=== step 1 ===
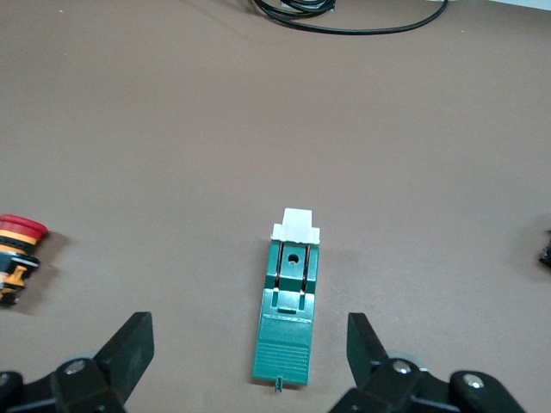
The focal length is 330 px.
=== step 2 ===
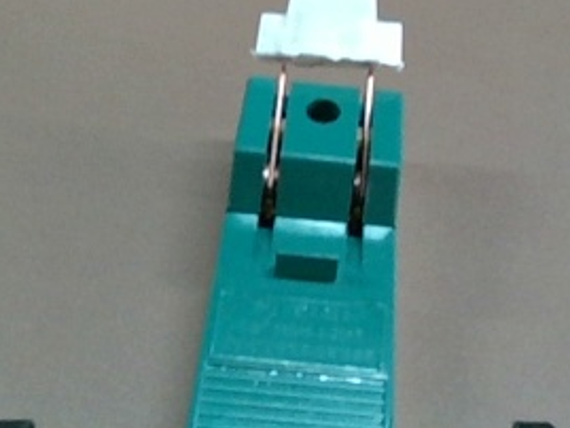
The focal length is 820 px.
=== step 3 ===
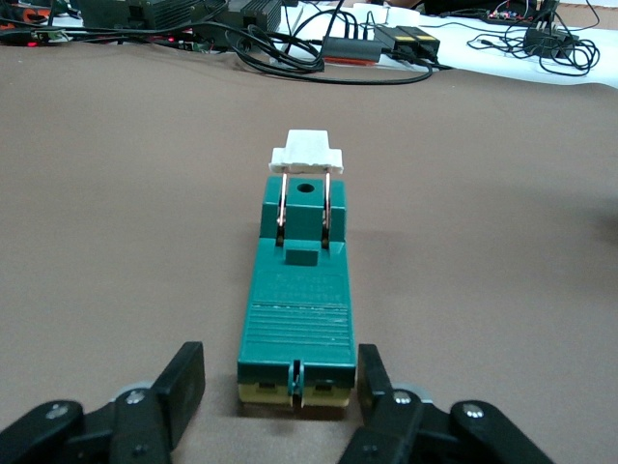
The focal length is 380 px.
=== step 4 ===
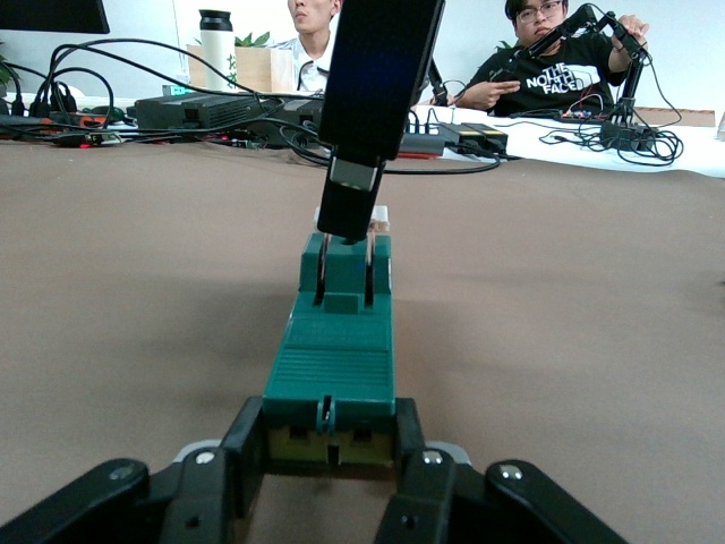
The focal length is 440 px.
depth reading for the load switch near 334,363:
6 inches.
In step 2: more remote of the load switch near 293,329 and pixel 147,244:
Pixel 147,244.
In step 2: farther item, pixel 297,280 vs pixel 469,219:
Pixel 469,219.
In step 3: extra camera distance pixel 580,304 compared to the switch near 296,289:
2 inches.
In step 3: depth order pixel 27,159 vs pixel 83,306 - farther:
Pixel 27,159.
